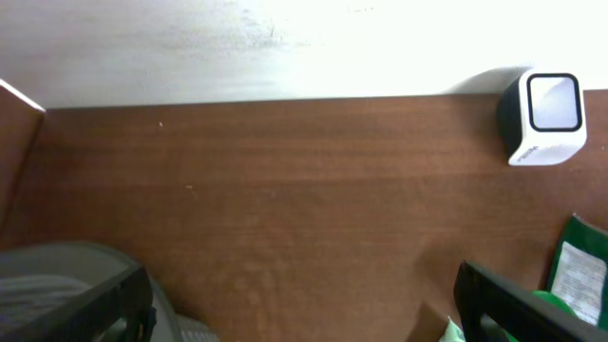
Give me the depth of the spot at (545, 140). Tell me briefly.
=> 42.8 cm or so.
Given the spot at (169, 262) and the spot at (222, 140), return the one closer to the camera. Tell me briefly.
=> The closer one is the spot at (169, 262).
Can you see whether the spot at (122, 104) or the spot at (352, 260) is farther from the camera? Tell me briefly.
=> The spot at (122, 104).
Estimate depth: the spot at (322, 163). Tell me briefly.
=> Approximately 48.8 cm.
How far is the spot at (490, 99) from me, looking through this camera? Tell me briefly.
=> The depth is 53.5 cm.
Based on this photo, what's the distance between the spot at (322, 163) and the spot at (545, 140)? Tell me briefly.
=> Just about 31.8 cm.
